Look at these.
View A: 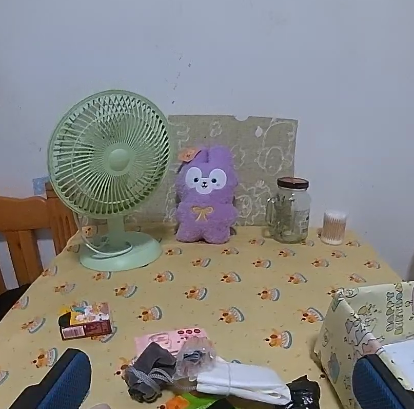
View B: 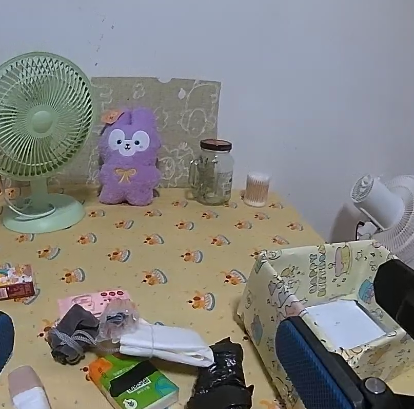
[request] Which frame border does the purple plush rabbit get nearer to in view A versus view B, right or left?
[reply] right
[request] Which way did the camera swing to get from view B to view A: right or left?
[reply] left
